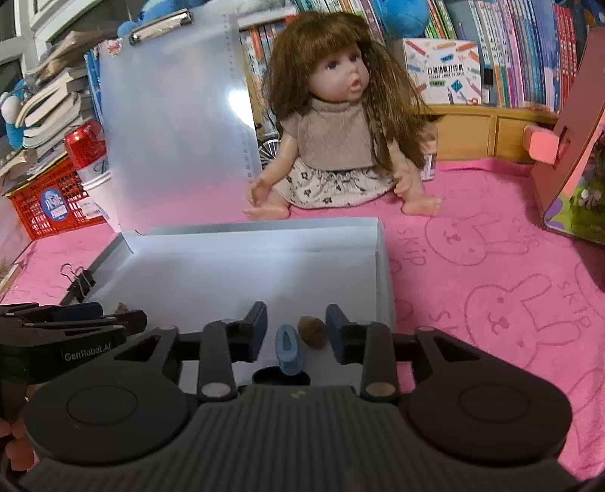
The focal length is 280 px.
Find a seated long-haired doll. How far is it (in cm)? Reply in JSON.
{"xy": [337, 140], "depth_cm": 29.7}
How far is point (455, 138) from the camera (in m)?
0.34
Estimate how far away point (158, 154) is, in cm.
34.4
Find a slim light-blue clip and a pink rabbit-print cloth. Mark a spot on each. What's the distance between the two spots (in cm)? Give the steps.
Slim light-blue clip: at (287, 348), depth ≈ 17.0 cm
Pink rabbit-print cloth: at (492, 303), depth ≈ 17.8 cm
Difference in the image plane ≈ 15.8 cm
Depth difference = 17.8 - 17.0 = 0.8 cm
Total distance = sqrt(difference in the image plane^2 + depth difference^2) = sqrt(15.8^2 + 0.8^2) = 15.8 cm
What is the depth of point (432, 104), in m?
0.33
